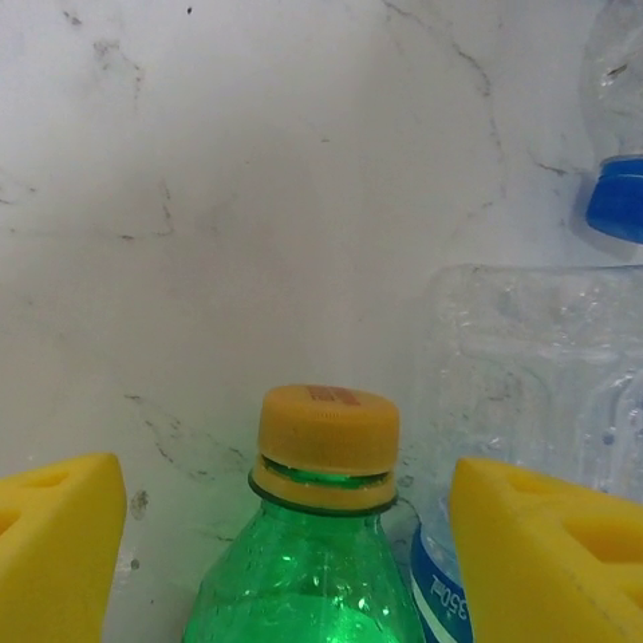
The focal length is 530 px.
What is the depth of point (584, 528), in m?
0.070
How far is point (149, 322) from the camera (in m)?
0.124
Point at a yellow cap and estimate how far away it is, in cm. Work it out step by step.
Pixel: (318, 429)
Opposite edges: (258, 440), (395, 455)
Size in pixels = sqrt((395 - 258)**2 + (455 - 440)**2) = 138 px
Actual size ~ 2.9 cm
Depth = focal length * actual size / size in pixels = 530 * 2.9 / 138 = 11.1 cm
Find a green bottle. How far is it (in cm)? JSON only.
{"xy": [308, 575], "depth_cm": 10.2}
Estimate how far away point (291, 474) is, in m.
0.103
